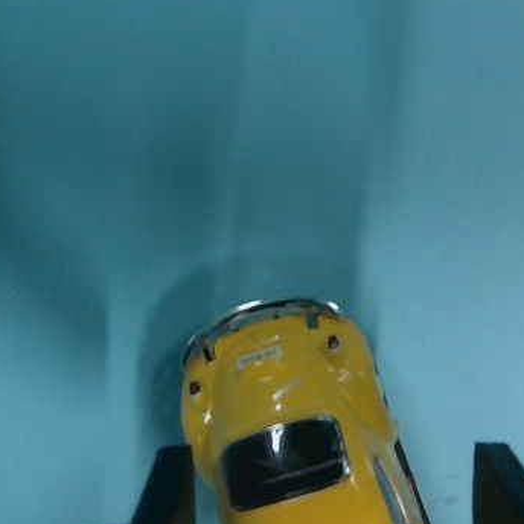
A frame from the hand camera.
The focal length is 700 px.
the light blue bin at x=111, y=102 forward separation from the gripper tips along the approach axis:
1.7 centimeters
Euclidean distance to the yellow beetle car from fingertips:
1.9 centimeters
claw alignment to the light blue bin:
5.2 centimeters left; 8.7 centimeters up
